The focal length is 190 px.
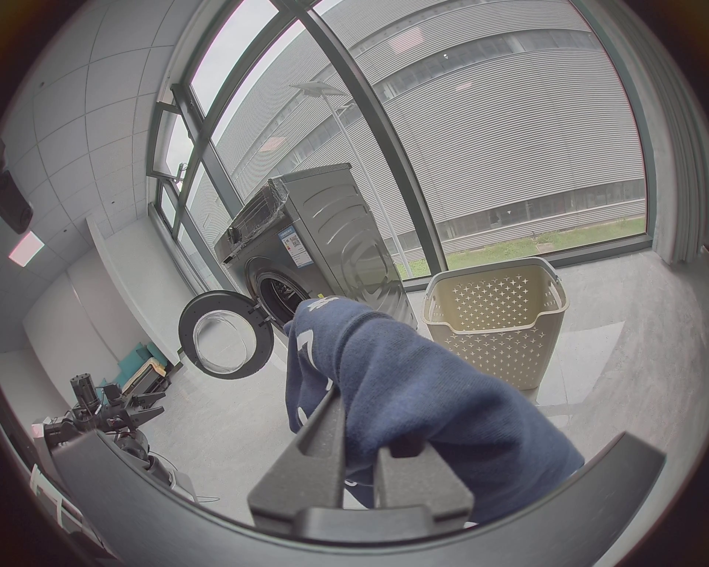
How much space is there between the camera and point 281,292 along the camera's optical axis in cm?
86.5

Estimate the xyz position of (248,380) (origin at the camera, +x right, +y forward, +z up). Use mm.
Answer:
(-799, 1218, -728)

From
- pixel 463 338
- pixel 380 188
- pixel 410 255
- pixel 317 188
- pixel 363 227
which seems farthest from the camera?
pixel 410 255

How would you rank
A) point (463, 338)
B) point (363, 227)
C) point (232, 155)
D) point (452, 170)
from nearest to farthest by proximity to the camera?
1. point (463, 338)
2. point (363, 227)
3. point (452, 170)
4. point (232, 155)

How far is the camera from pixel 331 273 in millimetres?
513

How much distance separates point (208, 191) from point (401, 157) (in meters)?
2.21

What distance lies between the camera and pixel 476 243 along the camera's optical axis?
96.9 centimetres

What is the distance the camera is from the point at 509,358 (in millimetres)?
401

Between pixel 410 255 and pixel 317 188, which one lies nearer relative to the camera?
pixel 317 188

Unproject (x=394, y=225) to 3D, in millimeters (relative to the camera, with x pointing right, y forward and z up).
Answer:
(226, 1093, 333)

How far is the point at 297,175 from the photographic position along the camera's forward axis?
0.46 meters

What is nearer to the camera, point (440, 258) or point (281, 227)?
point (281, 227)

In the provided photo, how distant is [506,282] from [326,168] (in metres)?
0.69

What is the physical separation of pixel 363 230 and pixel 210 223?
247.6 cm

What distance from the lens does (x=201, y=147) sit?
4.184 feet

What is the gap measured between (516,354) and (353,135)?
119.4 cm

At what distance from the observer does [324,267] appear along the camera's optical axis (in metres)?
0.50

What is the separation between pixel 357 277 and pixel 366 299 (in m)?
0.08

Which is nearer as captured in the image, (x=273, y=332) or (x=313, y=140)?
(x=273, y=332)

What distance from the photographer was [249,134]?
3.853ft

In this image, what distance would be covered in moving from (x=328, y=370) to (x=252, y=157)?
1.82 m

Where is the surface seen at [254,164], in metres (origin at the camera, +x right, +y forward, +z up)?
(-0.845, 1.327, 0.983)

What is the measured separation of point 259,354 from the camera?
82.6 centimetres
